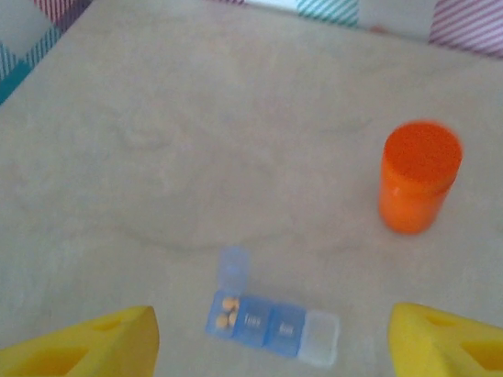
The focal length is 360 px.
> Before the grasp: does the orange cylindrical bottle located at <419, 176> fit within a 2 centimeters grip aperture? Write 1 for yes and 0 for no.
0
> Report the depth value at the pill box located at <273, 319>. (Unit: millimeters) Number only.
306
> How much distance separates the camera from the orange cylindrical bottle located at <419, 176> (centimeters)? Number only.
23.7
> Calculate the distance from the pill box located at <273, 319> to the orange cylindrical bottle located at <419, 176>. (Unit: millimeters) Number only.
167
